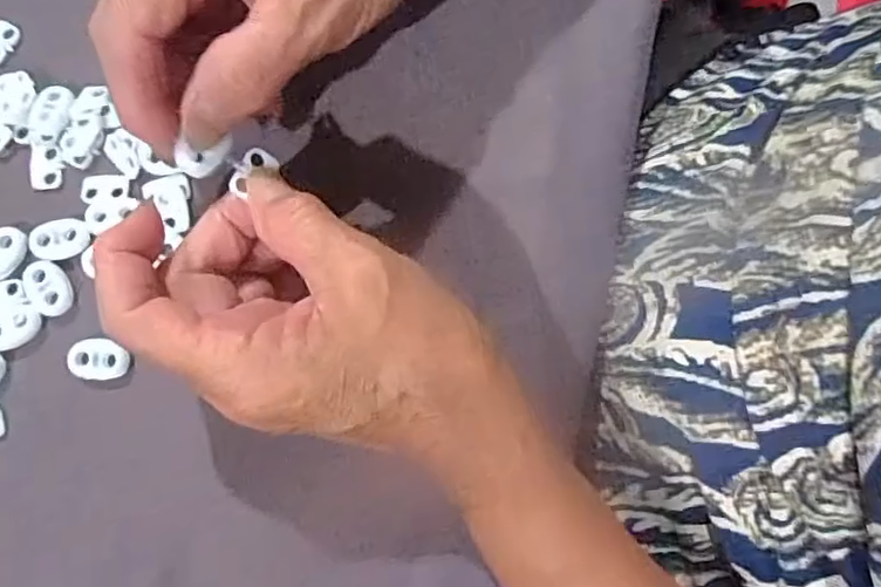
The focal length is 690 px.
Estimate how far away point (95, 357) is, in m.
0.259
